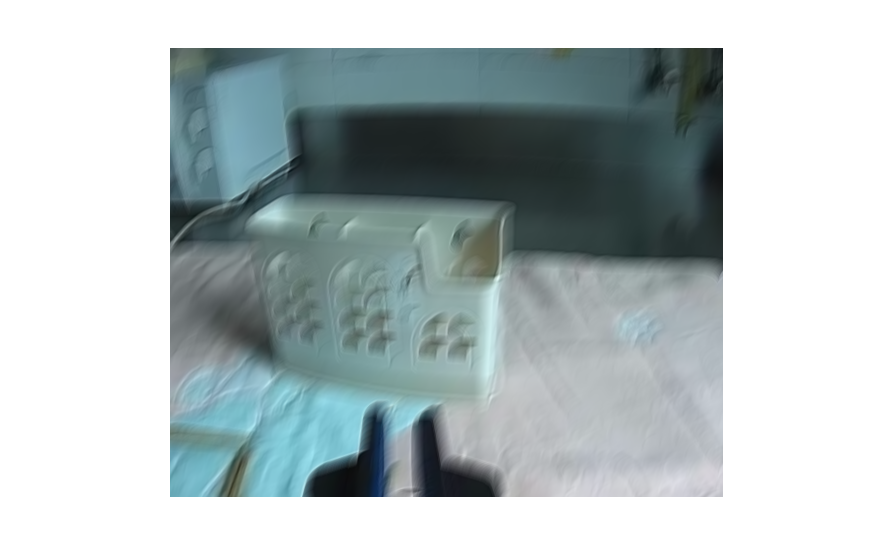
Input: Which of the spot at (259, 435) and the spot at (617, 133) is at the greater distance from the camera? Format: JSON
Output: {"answer": "spot at (617, 133)"}
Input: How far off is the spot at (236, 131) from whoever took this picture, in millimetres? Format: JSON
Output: {"answer_mm": 886}
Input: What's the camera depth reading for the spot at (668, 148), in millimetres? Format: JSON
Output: {"answer_mm": 1072}
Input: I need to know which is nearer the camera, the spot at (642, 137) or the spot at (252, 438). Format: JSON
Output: {"answer": "spot at (252, 438)"}
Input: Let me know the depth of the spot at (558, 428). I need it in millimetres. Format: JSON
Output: {"answer_mm": 380}
